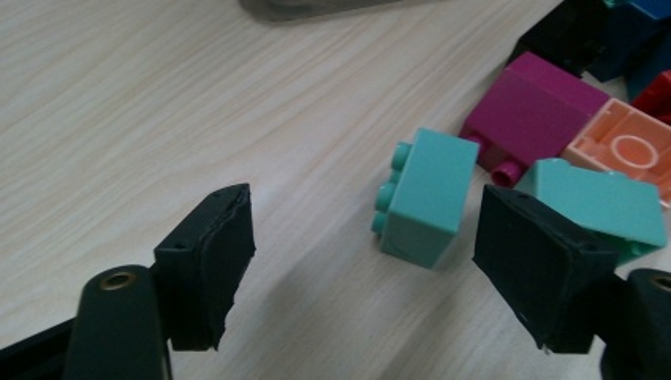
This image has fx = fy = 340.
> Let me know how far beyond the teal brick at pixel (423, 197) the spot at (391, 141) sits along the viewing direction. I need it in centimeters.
About 4.7 centimeters.
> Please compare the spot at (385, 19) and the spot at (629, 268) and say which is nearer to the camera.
The spot at (629, 268).
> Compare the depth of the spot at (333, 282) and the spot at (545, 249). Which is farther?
The spot at (333, 282).
